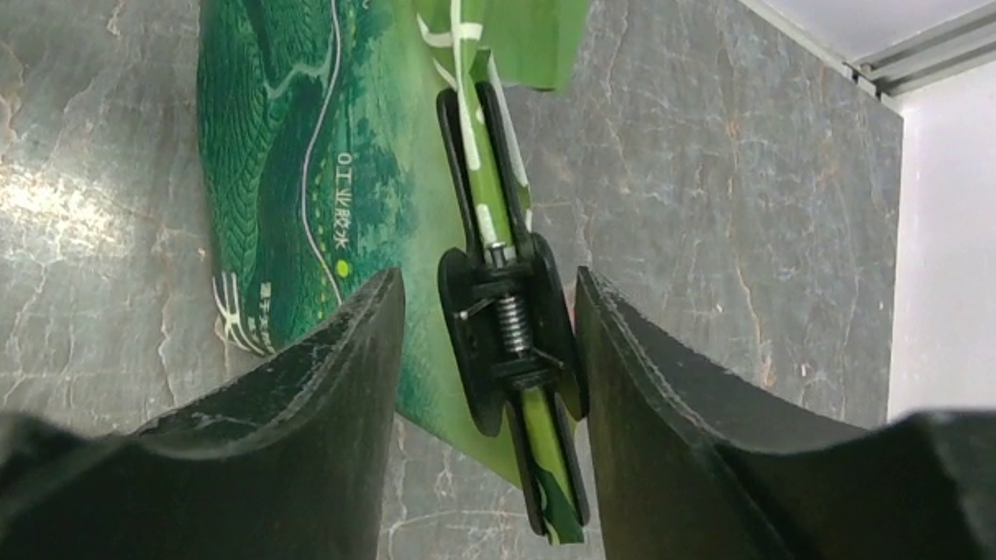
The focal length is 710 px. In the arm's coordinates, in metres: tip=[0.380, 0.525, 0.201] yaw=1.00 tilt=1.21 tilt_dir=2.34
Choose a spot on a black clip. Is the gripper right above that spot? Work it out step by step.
Black clip: at (507, 317)
Spot straight below the gripper: (488, 287)
Gap right in the image ≈ 0.001 m
Gap up in the image ≈ -0.007 m
Image right, in the arm's axes = (cos(yaw), sin(yaw)) = (cos(1.00), sin(1.00)) = (0.540, 0.841)
Image up, in the arm's axes = (-sin(yaw), cos(yaw)) = (-0.841, 0.540)
Move = gap right * image right + gap up * image up = 0.001 * (0.540, 0.841) + (-0.007) * (-0.841, 0.540) = (0.006, -0.003) m
Goal = tip + move = (0.380, 0.525) + (0.006, -0.003) = (0.386, 0.522) m
Distance to move = sqrt(0.006^2 + (-0.003)^2) = 0.007 m
Lined up (within 0.02 m)? 0.007 < 0.02, so yes
